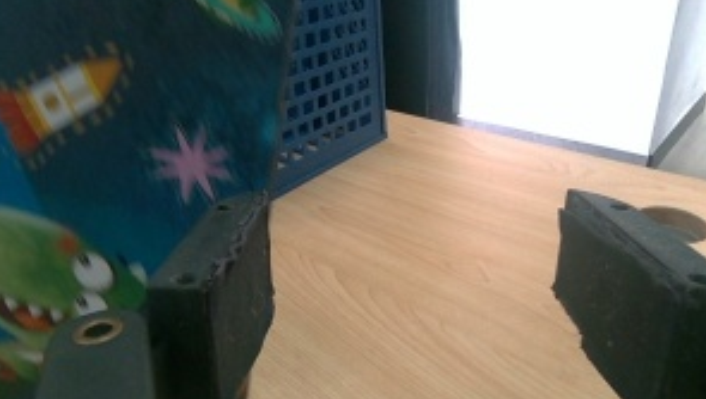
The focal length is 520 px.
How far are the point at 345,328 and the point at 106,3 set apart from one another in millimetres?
217

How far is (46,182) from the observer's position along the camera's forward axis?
0.482 feet

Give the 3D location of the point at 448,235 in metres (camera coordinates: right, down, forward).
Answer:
(0.070, 0.026, 0.376)

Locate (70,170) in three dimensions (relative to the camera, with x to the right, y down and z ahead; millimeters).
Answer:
(-78, -8, 146)

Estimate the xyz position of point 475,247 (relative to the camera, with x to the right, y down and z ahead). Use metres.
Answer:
(0.085, 0.033, 0.360)

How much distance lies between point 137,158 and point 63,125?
0.82 inches

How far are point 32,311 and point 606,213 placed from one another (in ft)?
0.535

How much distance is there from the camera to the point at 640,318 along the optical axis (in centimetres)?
7.4

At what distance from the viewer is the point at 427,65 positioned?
4.558 feet

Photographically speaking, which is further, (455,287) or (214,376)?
(455,287)

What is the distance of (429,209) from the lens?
410mm

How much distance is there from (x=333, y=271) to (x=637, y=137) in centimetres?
174.9

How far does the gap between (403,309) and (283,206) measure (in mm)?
161

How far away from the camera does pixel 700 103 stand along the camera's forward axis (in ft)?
7.001

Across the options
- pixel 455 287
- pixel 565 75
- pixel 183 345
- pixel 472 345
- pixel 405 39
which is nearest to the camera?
pixel 183 345

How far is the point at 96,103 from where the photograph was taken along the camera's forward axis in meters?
0.139

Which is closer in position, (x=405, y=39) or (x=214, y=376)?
(x=214, y=376)

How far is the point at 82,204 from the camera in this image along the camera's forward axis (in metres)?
0.149

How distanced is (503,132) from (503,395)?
1.896 metres

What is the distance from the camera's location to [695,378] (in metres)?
0.069

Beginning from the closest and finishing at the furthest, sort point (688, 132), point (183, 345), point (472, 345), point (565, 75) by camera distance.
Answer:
1. point (183, 345)
2. point (472, 345)
3. point (565, 75)
4. point (688, 132)

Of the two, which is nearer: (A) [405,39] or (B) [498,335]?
(B) [498,335]

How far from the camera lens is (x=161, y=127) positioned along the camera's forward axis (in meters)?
0.141
